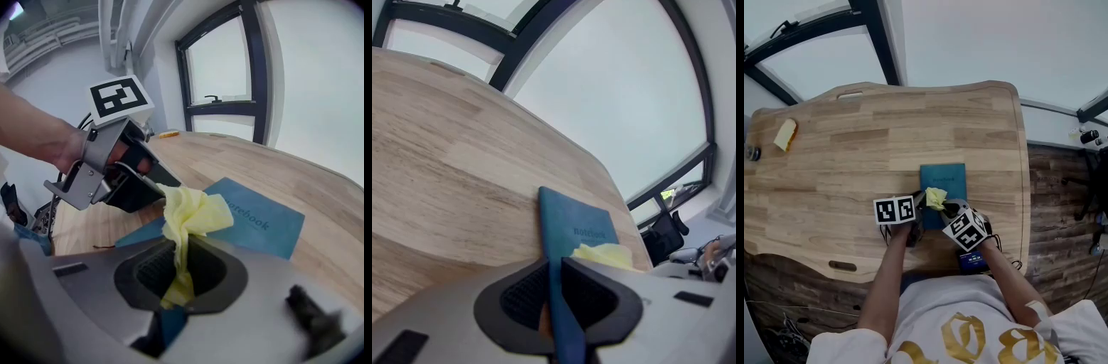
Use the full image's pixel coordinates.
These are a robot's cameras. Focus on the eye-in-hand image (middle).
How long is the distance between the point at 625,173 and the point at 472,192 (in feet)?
4.125

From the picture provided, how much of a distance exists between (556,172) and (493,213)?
0.469 feet

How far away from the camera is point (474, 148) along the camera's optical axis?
0.446 ft

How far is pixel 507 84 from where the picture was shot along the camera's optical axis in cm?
56.4

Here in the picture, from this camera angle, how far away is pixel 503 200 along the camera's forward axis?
11.9 centimetres

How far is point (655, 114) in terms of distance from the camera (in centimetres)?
74.8

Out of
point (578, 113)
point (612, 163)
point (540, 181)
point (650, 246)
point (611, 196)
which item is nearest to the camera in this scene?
point (540, 181)

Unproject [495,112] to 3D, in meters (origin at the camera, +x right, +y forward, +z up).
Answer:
(-0.114, 0.226, 0.139)

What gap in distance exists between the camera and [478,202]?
100 millimetres

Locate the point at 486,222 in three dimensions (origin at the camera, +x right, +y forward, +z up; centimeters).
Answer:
(-5.5, 9.4, -3.2)

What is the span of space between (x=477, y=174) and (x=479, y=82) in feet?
1.127

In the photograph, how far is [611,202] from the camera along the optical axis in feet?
1.083

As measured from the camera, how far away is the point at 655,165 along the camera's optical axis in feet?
3.515

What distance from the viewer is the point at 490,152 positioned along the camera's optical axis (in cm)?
14.8

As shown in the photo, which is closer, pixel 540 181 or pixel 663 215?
pixel 540 181

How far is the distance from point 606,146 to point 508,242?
0.988m

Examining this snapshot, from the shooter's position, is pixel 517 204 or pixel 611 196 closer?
pixel 517 204
